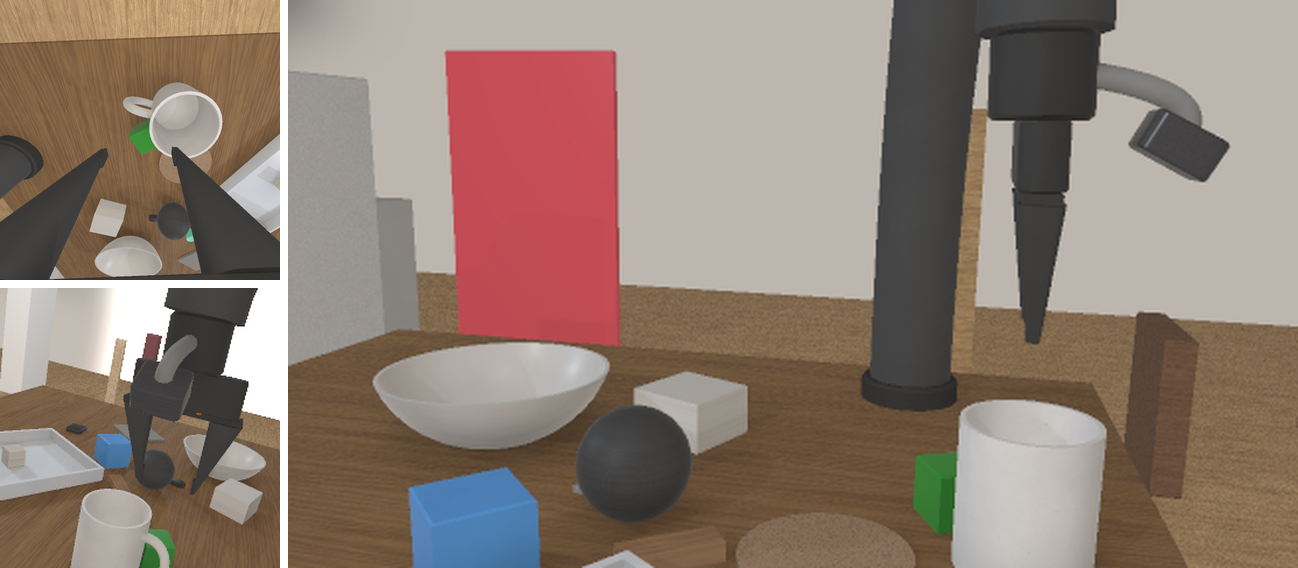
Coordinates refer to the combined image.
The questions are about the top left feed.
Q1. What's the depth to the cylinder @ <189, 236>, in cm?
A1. 34.8 centimeters.

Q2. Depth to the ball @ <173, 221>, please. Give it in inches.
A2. 10.5 inches.

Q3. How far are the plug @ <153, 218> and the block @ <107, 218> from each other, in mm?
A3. 109 millimeters.

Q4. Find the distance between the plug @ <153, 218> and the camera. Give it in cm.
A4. 34.2 centimeters.

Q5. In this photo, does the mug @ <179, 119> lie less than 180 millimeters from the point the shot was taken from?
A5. Nope.

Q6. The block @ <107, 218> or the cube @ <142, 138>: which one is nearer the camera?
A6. The cube.

